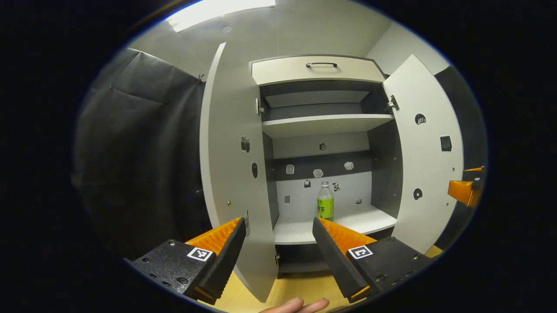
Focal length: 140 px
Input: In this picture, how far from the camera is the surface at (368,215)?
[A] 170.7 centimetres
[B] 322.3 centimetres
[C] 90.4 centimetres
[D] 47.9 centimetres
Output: D
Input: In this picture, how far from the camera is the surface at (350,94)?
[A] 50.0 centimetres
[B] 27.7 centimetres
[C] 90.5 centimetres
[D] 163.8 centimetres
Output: A
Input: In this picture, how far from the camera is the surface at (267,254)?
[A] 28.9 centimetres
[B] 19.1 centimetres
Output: A
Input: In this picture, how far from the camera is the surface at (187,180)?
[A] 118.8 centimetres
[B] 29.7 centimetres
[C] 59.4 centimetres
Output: C
